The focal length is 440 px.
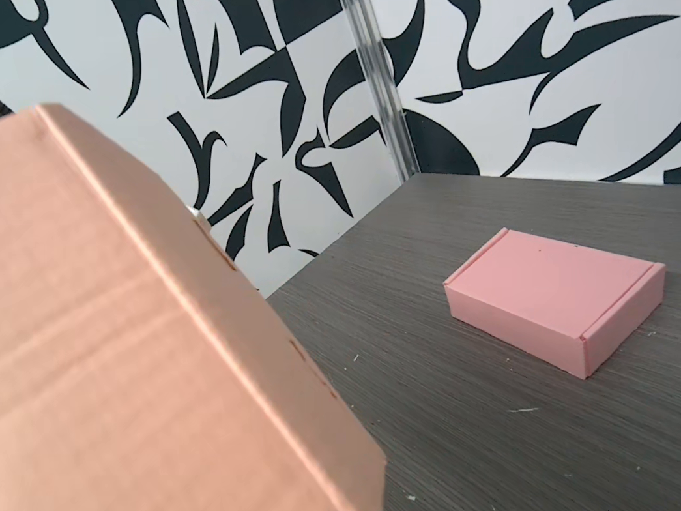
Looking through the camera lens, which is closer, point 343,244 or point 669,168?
point 669,168

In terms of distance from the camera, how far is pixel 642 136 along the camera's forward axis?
57.7 centimetres

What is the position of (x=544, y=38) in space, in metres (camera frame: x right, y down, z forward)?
(0.254, -0.255, 0.604)

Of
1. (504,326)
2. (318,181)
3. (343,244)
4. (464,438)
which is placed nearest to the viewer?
(464,438)

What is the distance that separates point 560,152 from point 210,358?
69.9cm

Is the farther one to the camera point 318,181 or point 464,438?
point 318,181

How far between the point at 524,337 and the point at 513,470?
118 mm

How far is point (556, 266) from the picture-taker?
1.443 feet

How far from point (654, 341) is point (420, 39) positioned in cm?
54.6

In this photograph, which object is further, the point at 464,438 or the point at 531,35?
the point at 531,35

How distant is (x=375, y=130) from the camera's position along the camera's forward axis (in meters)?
0.866

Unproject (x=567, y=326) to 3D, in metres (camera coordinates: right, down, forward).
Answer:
(0.184, 0.056, 0.377)

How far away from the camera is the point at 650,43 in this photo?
52.9 centimetres

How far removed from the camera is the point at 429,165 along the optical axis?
0.872m

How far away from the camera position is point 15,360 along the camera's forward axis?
0.183 feet

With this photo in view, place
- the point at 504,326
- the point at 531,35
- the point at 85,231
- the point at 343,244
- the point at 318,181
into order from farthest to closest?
1. the point at 318,181
2. the point at 343,244
3. the point at 531,35
4. the point at 504,326
5. the point at 85,231

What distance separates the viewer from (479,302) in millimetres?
448

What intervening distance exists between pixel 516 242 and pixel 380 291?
18.0 centimetres

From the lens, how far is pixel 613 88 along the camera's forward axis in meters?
0.576

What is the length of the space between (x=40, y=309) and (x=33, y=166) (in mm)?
23

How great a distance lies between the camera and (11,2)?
20.12 inches

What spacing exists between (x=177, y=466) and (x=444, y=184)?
2.488 feet

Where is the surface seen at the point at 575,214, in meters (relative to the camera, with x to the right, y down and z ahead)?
(0.282, -0.044, 0.568)
